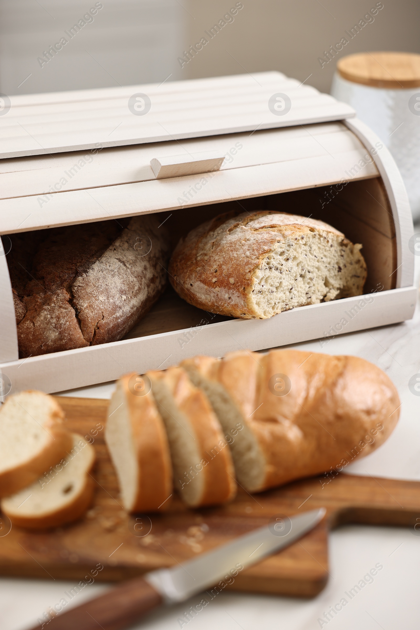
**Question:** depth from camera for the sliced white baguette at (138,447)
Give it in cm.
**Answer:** The sliced white baguette at (138,447) sits about 50.1 centimetres away.

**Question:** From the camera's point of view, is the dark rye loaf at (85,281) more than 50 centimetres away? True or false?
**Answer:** True.

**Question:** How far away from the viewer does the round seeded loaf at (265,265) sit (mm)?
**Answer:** 676 millimetres from the camera.

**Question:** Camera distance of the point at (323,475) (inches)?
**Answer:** Maybe 21.9 inches.

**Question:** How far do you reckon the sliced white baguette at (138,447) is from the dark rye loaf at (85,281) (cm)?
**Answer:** It's about 21.3 centimetres.

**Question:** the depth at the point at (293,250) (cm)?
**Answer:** I'd estimate 69.0 centimetres.

